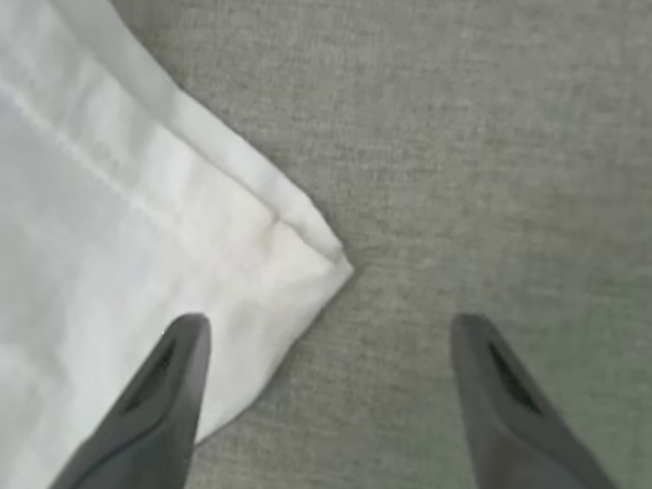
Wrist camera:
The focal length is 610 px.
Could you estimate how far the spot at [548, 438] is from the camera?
7.9 cm

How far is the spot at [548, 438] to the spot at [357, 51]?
9.0 cm

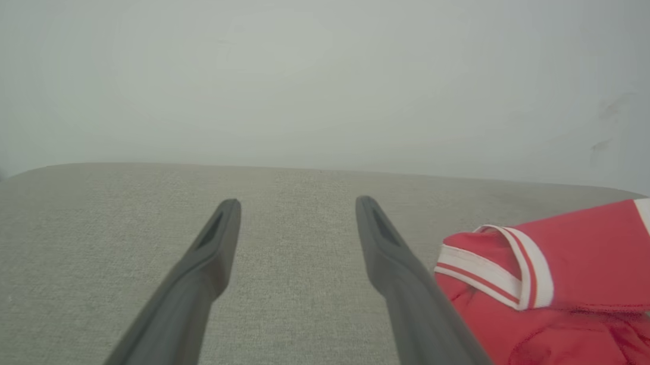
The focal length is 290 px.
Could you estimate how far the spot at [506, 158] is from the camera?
69.0 cm

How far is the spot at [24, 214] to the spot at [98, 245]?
12.7 cm

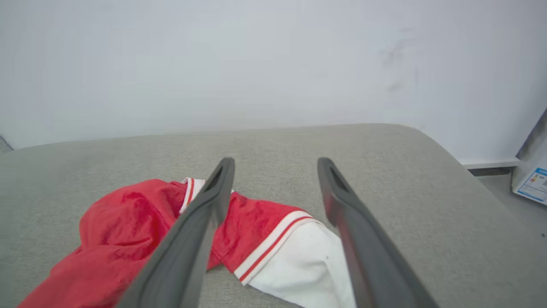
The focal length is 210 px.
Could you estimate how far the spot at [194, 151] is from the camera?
41.0 cm

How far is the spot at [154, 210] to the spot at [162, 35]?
50.6 cm

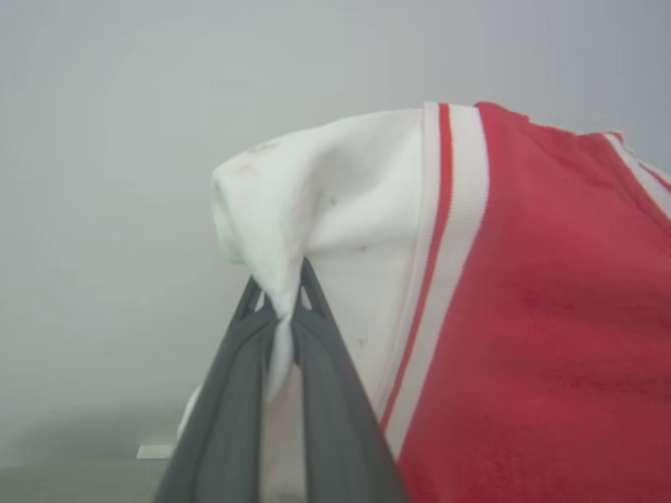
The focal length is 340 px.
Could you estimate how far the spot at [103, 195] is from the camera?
36.3 cm

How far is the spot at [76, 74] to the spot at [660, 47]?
60.2 cm

